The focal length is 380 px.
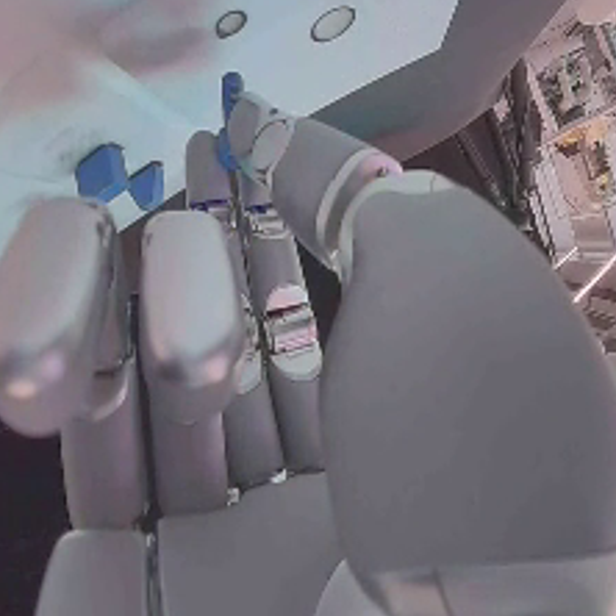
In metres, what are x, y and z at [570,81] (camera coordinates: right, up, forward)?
(2.341, 1.582, 2.538)

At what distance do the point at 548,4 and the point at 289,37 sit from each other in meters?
0.253

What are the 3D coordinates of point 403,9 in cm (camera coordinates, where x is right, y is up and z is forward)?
(4.9, 12.7, 16.8)

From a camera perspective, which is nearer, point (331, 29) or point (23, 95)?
point (23, 95)

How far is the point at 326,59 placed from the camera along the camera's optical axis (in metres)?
0.182

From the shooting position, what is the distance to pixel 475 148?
64.6cm

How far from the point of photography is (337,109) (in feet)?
0.877

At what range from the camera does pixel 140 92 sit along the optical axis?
13.4 centimetres

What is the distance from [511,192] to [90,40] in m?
0.719

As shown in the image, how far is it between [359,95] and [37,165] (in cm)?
21.7

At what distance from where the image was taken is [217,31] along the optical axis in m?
0.123

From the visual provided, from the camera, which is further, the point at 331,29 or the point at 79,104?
the point at 331,29

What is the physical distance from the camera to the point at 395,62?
229 mm

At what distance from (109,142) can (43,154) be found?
31mm

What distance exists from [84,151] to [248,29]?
87 millimetres

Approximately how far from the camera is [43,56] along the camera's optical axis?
0.302 feet

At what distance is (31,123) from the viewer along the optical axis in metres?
0.115

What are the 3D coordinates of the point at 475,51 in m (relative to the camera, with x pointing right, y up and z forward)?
(0.146, 0.179, 0.272)

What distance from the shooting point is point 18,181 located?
141 millimetres

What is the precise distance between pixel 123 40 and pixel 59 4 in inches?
1.09
